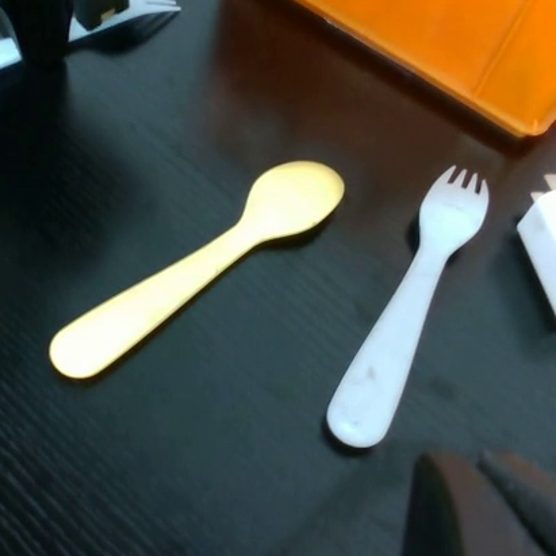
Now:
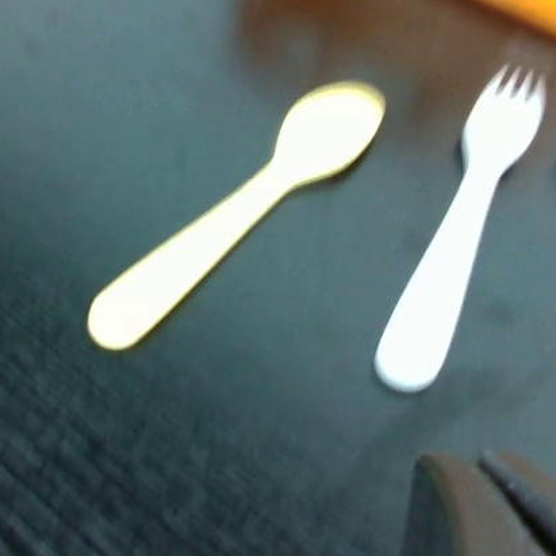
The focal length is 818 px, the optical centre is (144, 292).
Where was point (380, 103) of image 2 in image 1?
[344, 182]
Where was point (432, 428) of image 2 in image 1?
[376, 494]
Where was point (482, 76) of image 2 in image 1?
[438, 170]
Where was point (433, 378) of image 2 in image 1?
[380, 445]
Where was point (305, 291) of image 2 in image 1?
[262, 349]
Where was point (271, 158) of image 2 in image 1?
[238, 219]
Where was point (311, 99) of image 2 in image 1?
[280, 169]
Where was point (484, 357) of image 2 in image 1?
[429, 431]
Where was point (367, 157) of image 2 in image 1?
[328, 230]
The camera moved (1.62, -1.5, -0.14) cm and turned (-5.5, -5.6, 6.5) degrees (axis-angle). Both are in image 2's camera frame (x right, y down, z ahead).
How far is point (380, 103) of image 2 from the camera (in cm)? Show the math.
Match in image 1: (344, 182)
Lens distortion: small
With the camera's turn undone = (344, 182) rotated by (5.5, 5.6, -6.5) degrees = (417, 69)
Parallax in x = 417 - 380 = 37 px
Pixels from centre = 417 - 144 = 273 px
Depth = (focal length * move right - pixels from centre * move ahead) / parallax = (818 * 1.62 - 273 * (-0.14)) / 37 = (1325.16 - (-38.22)) / 37 = 1363.38 / 37 = 36.8 cm
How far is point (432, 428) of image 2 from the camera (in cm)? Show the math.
Match in image 1: (376, 494)
Lens distortion: small
With the camera's turn undone = (376, 494) rotated by (5.5, 5.6, -6.5) degrees = (478, 386)
Parallax in x = 478 - 432 = 46 px
Pixels from centre = 478 - 144 = 334 px
Depth = (focal length * move right - pixels from centre * move ahead) / parallax = (818 * 1.62 - 334 * (-0.14)) / 46 = (1325.16 - (-46.76)) / 46 = 1371.92 / 46 = 29.8 cm
